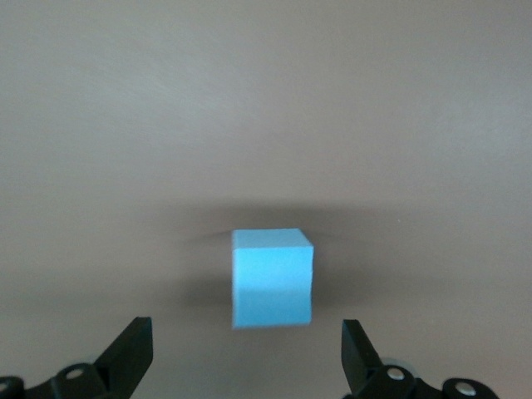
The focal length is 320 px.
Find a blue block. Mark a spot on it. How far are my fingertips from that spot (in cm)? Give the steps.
Where the fingertips would meet: pixel (248, 324), depth ~ 16.4 cm
Blue block: pixel (272, 259), depth ~ 19.6 cm
Ahead = object depth - fingertip depth = 19.6 - 16.4 = 3.2 cm
Right of the fingertips ~ 1.3 cm
Down from the fingertips ~ -2.8 cm
Total distance = sqrt(ahead**2 + right**2 + down**2) = sqrt(3.2**2 + 1.3**2 + (-2.8)**2) = 4.4 cm
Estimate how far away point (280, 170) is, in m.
0.262
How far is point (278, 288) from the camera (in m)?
0.198
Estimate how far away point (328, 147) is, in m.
0.264
